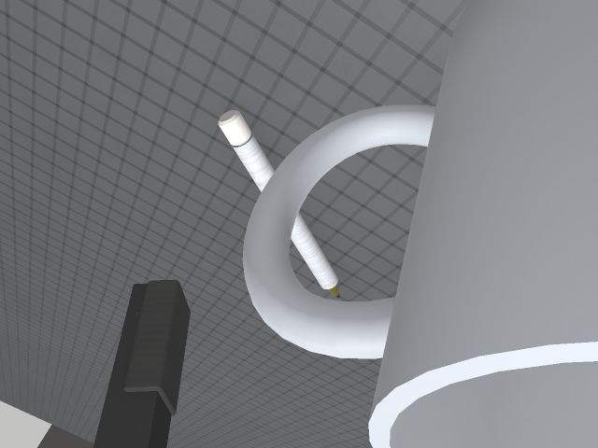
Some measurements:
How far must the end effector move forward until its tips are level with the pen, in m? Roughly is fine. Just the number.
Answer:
0.05
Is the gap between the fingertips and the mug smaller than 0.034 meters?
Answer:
no
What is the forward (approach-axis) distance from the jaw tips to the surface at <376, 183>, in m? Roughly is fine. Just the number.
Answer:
0.05
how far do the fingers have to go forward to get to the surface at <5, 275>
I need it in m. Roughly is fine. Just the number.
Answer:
0.13
